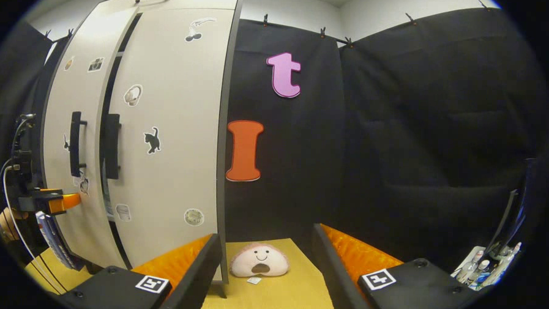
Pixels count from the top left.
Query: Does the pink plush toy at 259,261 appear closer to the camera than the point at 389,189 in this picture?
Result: yes
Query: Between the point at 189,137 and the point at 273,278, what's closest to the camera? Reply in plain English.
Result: Measured from the camera, the closer of the point at 189,137 and the point at 273,278 is the point at 189,137.
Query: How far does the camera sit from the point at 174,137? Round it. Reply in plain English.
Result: The distance from the camera to the point at 174,137 comes out to 38 centimetres.
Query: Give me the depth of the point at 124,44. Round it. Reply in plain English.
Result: Along the camera's viewing axis, the point at 124,44 is 31 centimetres out.
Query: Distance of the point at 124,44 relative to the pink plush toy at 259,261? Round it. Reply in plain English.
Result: Between the pink plush toy at 259,261 and the point at 124,44, the distance is 91 centimetres.
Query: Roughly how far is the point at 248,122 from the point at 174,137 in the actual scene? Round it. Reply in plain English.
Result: Between the point at 248,122 and the point at 174,137, the distance is 52 centimetres.
